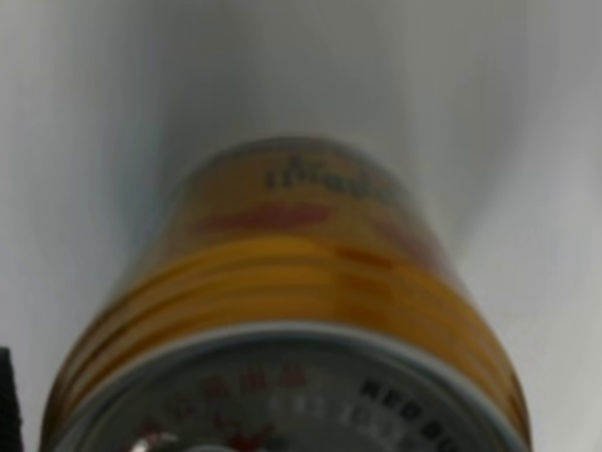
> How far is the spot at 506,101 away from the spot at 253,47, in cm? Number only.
5.3
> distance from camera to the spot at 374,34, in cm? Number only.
15.4
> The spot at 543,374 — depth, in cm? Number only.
17.4
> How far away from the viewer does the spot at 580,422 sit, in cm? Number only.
17.9
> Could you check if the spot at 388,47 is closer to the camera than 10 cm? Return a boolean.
False
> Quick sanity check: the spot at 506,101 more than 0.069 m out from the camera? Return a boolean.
True
